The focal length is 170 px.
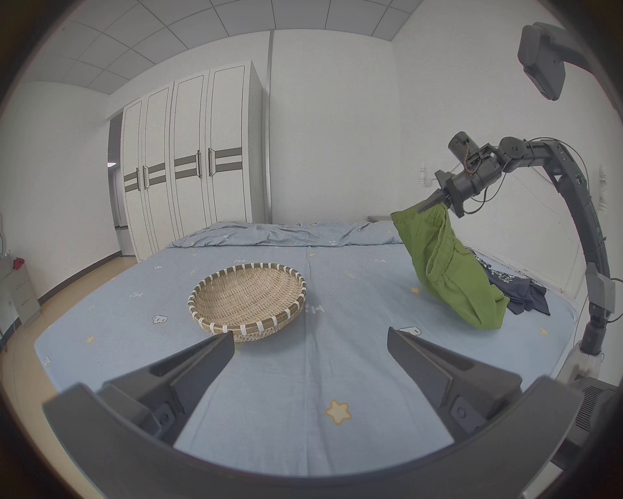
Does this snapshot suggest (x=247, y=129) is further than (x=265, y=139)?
No

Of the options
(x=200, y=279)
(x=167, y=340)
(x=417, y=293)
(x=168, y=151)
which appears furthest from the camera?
(x=168, y=151)

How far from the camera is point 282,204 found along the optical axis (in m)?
1.862

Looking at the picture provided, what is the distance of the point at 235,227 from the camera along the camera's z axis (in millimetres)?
1107

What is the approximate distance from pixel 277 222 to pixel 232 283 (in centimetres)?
152.3

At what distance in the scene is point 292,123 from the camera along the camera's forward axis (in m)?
1.576

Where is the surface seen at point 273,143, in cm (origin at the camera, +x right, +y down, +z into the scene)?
(-41.2, -116.7, 163.7)

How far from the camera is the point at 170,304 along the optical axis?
0.391 meters

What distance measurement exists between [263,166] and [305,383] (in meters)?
1.915

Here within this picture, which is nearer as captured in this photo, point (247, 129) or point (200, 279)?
point (200, 279)

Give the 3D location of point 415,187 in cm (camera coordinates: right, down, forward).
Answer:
(105.6, -62.6, 147.7)

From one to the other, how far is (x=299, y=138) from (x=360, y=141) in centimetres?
69.7

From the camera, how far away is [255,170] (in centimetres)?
143.1

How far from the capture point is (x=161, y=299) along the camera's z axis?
1.345ft

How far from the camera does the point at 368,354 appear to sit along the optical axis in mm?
278

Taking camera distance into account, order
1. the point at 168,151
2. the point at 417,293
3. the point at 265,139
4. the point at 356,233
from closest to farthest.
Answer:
the point at 417,293
the point at 356,233
the point at 168,151
the point at 265,139

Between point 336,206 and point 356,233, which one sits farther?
point 336,206

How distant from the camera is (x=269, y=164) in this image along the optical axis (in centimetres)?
170.0

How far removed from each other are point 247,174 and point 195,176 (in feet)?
1.605

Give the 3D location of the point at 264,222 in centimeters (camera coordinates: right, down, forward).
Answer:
(-52.3, -30.3, 182.5)

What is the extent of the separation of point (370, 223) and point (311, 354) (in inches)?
39.46

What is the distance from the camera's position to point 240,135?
1.149 meters

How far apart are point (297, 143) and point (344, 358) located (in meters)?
1.954
